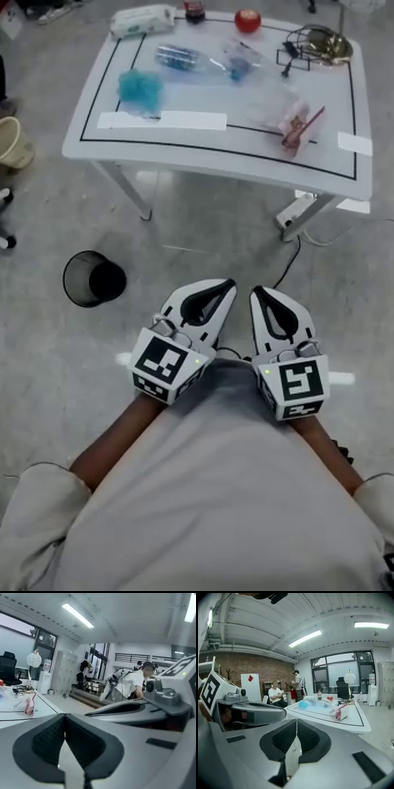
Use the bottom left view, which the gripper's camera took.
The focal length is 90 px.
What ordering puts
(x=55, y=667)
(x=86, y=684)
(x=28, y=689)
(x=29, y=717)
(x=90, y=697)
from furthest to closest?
(x=86, y=684)
(x=90, y=697)
(x=55, y=667)
(x=28, y=689)
(x=29, y=717)

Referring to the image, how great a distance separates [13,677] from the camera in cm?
173.3

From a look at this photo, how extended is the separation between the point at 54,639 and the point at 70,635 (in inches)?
30.31

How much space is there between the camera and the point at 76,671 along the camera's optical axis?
15.223ft

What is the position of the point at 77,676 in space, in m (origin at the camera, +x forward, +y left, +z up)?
(4.687, 1.038, 0.740)

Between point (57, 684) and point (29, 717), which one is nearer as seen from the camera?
point (29, 717)

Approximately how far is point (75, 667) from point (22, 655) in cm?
232.7

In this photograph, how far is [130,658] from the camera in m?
5.80

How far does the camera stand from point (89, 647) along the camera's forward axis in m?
5.07

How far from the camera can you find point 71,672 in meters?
3.82

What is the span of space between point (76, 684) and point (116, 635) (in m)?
2.95

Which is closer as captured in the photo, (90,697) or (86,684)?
(90,697)

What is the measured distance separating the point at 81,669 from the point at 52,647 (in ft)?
6.28

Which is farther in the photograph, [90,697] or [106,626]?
[90,697]

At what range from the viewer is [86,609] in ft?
6.38

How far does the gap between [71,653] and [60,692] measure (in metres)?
1.74

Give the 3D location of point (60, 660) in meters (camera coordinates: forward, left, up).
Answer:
(3.207, 1.380, 1.183)

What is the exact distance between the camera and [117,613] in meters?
2.08

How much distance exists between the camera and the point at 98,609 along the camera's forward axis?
1.94 meters

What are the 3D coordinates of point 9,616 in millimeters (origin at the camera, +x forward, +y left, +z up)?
(1363, 2645, 2335)

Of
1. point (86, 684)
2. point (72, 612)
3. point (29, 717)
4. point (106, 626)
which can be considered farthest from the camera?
point (86, 684)

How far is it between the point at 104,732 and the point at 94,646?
5.57m

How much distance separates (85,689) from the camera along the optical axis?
468.5cm
